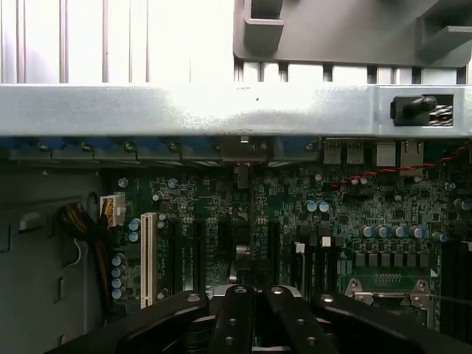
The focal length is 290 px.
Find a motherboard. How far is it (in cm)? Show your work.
Location: (358, 228)
Edges: (113, 242), (463, 235)
Apparent size = √((463 − 113)² + (242 − 235)²) = 350 px
True size ≈ 29.0 cm
Depth = focal length × true size / apparent size = 290 × 29.0 / 350 = 24.0 cm
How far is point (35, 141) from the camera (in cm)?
12.8
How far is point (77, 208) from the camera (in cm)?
17.9
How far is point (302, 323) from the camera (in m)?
0.085
